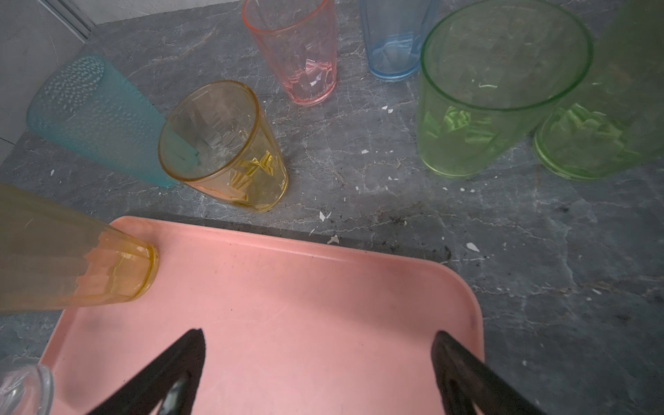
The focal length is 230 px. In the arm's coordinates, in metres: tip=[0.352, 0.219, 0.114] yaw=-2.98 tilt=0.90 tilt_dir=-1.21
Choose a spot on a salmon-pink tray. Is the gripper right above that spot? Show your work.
Salmon-pink tray: pixel (319, 320)
Where the gripper would land: (345, 328)
Gap right in the image ~ -0.022 m
Gap up in the image ~ 0.005 m
Image right, in the arm's axes = (cos(yaw), sin(yaw)) = (cos(-2.98), sin(-2.98)) = (-0.987, -0.161)
Image up, in the arm's axes = (-sin(yaw), cos(yaw)) = (0.161, -0.987)
Move = gap right * image right + gap up * image up = -0.022 * (-0.987, -0.161) + 0.005 * (0.161, -0.987) = (0.023, -0.001) m
New position = tip + move = (0.352, 0.219) + (0.023, -0.001) = (0.375, 0.218) m
Distance to move = sqrt(0.023**2 + (-0.001)**2) = 0.023 m
Lined up (within 0.02 m)? 0.023 >= 0.02, so no
